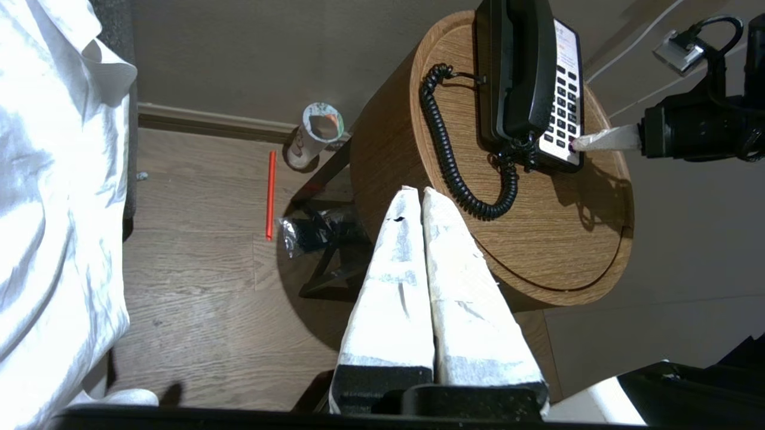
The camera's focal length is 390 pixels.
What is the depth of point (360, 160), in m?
0.499
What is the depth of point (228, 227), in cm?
85.9
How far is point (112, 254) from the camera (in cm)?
29.6
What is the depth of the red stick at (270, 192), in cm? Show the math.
Physical span ≈ 22.8 cm
Opposite edges: (268, 240), (273, 150)
Span in the image = √((273 - 268)² + (240 - 150)²) = 90 px
Distance from the camera = focal length · physical span / span in the image = 390 · 22.8 / 90 = 98.8 cm
